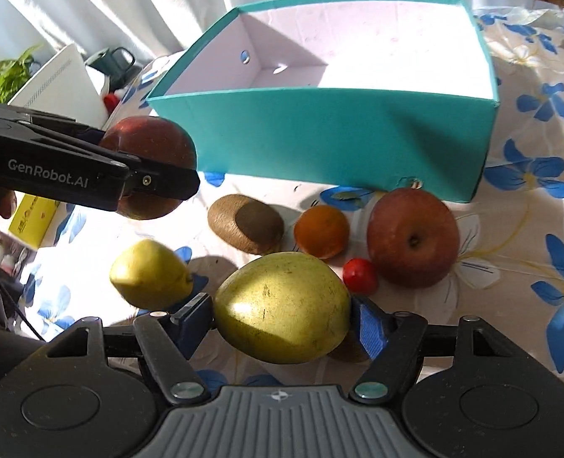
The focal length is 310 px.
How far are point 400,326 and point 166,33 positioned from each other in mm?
681

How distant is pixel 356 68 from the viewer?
36.3cm

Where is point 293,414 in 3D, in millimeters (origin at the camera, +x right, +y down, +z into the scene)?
(2, 34, 50)

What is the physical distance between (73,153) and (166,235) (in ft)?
0.744

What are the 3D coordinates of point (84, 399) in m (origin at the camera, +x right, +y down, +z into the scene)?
(-0.039, 0.034, 0.046)

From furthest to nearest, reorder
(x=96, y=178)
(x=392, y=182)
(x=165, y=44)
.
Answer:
1. (x=165, y=44)
2. (x=392, y=182)
3. (x=96, y=178)

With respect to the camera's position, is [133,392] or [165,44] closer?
[133,392]

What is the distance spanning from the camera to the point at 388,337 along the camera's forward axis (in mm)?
90

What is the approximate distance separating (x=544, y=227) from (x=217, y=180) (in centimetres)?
32.4

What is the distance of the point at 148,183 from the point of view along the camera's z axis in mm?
141

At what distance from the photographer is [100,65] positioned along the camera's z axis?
1.711 ft

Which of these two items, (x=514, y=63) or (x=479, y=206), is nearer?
(x=479, y=206)

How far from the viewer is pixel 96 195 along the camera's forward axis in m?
0.102

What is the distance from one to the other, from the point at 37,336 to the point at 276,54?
0.499 metres

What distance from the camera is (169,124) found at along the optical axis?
0.560 feet

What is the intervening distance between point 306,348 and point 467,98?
16.4 cm

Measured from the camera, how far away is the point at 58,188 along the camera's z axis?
0.090 metres

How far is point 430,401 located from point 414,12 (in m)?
0.376

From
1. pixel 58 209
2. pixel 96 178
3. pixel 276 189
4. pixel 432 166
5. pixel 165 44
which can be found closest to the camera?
pixel 96 178

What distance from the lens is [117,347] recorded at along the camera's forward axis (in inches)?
3.13

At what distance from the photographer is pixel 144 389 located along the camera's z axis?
5.4 cm

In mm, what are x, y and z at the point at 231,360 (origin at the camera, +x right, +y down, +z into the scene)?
(-39, 102, 224)

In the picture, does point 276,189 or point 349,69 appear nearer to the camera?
point 276,189
